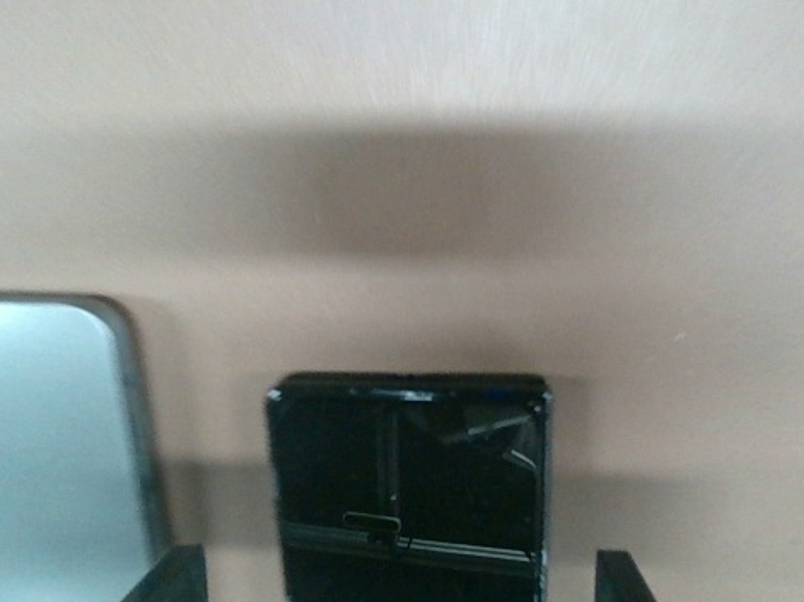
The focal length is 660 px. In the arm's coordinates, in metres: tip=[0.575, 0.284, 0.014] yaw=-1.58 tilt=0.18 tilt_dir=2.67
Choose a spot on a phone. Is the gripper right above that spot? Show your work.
Phone: pixel (412, 551)
Going straight down, the gripper lands at: (411, 548)
Gap right in the image ≈ 0.000 m
Gap up in the image ≈ -0.001 m
Image right, in the arm's axes = (cos(yaw), sin(yaw)) = (cos(-1.58), sin(-1.58)) = (-0.009, -1.000)
Image up, in the arm's axes = (-sin(yaw), cos(yaw)) = (1.000, -0.009)
Move = gap right * image right + gap up * image up = 0.000 * (-0.009, -1.000) + (-0.001) * (1.000, -0.009) = (-0.001, 0.000) m
Goal = tip + move = (0.575, 0.284) + (-0.001, 0.000) = (0.574, 0.284) m
Distance to move = sqrt((-0.001)^2 + 0.000^2) = 0.001 m
Lined up (within 0.02 m)? 0.001 < 0.02, so yes
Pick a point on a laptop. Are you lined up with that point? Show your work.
Laptop: pixel (12, 476)
Going straight down, the gripper lands at: (411, 548)
Gap right in the image ≈ -0.106 m
Gap up in the image ≈ 0.018 m
Image right, in the arm's axes = (cos(yaw), sin(yaw)) = (cos(-1.58), sin(-1.58)) = (-0.009, -1.000)
Image up, in the arm's axes = (-sin(yaw), cos(yaw)) = (1.000, -0.009)
Move = gap right * image right + gap up * image up = -0.106 * (-0.009, -1.000) + 0.018 * (1.000, -0.009) = (0.019, 0.106) m
Goal = tip + move = (0.575, 0.284) + (0.019, 0.106) = (0.594, 0.390) m
Distance to move = sqrt(0.019^2 + 0.106^2) = 0.108 m
Lined up (within 0.02 m)? 0.108 >= 0.02, so no
